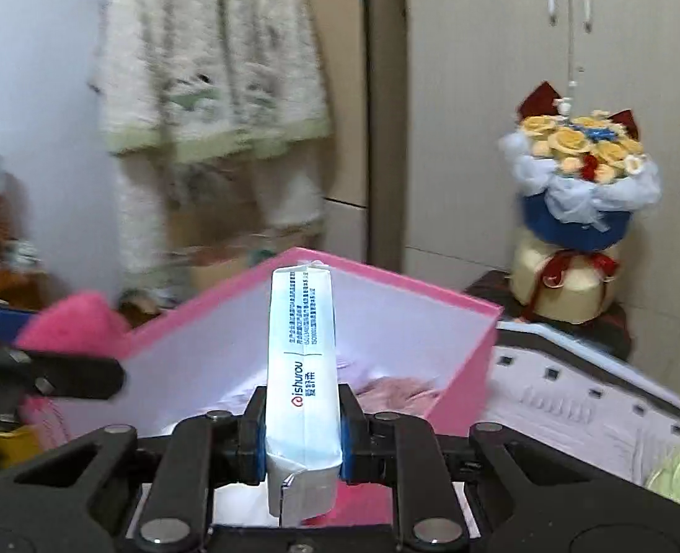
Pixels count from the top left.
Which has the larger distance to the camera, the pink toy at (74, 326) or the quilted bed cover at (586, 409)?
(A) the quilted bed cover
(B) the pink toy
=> (A) the quilted bed cover
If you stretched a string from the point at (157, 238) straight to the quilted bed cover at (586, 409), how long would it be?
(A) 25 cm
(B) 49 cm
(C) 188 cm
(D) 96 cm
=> (D) 96 cm
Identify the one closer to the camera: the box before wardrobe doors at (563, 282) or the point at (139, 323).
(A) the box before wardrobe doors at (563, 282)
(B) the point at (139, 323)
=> (A) the box before wardrobe doors at (563, 282)
